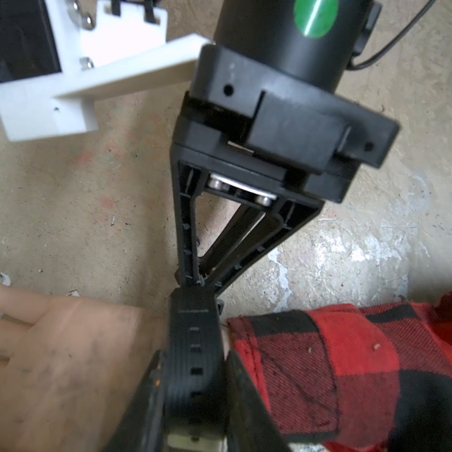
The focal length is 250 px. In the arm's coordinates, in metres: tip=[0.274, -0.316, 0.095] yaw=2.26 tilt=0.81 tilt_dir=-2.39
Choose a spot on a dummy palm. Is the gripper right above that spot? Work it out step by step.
Dummy palm: pixel (74, 352)
Going straight down, the gripper lands at: (198, 365)
Gap right in the image ≈ -0.066 m
Gap up in the image ≈ 0.000 m
Image right, in the arm's axes = (cos(yaw), sin(yaw)) = (cos(2.26), sin(2.26)) = (-0.636, 0.772)
Image up, in the arm's axes = (-sin(yaw), cos(yaw)) = (-0.772, -0.636)
Move = gap right × image right + gap up × image up = -0.066 × (-0.636, 0.772) + 0.000 × (-0.772, -0.636) = (0.042, -0.051) m
Target = tip + move = (0.274, -0.316) + (0.042, -0.051) = (0.316, -0.367) m
Distance to move = √(0.042² + (-0.051)²) = 0.066 m
Lined up (within 0.02 m)? 0.066 ≥ 0.02, so no
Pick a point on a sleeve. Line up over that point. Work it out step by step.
Sleeve: pixel (387, 372)
Going straight down, the gripper lands at: (198, 365)
Gap right in the image ≈ 0.085 m
Gap up in the image ≈ -0.007 m
Image right, in the arm's axes = (cos(yaw), sin(yaw)) = (cos(2.26), sin(2.26)) = (-0.636, 0.772)
Image up, in the arm's axes = (-sin(yaw), cos(yaw)) = (-0.772, -0.636)
Move = gap right × image right + gap up × image up = 0.085 × (-0.636, 0.772) + (-0.007) × (-0.772, -0.636) = (-0.049, 0.070) m
Target = tip + move = (0.274, -0.316) + (-0.049, 0.070) = (0.225, -0.246) m
Distance to move = √((-0.049)² + 0.070²) = 0.085 m
Lined up to begin with (within 0.02 m)? 0.085 ≥ 0.02, so no
